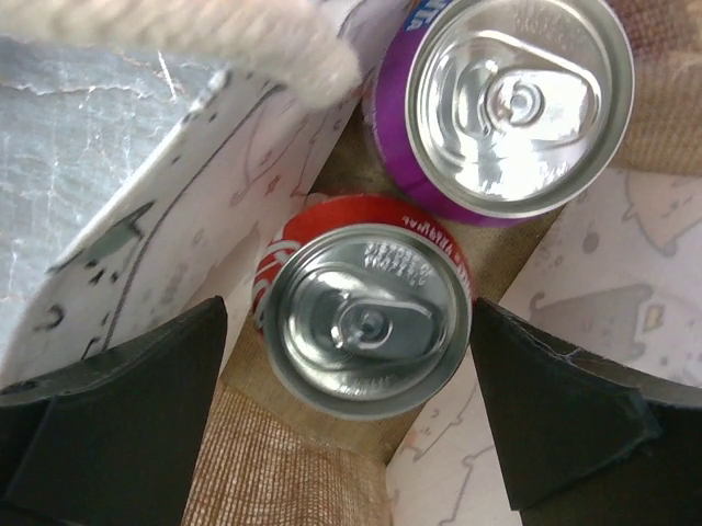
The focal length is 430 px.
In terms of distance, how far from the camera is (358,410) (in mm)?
113

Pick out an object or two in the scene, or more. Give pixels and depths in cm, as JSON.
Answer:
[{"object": "red can", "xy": [368, 320], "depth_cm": 11.0}, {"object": "purple can", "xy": [516, 104], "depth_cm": 10.0}]

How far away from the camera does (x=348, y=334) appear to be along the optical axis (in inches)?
4.36

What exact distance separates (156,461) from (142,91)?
0.173 m

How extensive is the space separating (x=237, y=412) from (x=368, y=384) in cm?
12.8

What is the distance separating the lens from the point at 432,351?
0.114 meters

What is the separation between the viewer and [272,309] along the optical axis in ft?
0.363

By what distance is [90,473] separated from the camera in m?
0.071

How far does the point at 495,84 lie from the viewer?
0.323 ft

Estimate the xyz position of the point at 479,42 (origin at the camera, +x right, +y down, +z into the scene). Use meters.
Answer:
(0.029, -0.050, 0.096)

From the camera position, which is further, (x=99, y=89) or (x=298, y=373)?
(x=99, y=89)

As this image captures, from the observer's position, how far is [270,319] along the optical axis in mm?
111

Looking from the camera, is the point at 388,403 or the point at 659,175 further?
the point at 659,175

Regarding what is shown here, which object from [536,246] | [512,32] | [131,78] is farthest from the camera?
[536,246]

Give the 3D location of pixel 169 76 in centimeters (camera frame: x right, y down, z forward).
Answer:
(-8.5, -8.8, 19.9)

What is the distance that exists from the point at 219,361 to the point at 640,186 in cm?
17.2

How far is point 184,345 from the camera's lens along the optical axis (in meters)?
0.112

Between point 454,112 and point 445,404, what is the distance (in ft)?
0.606
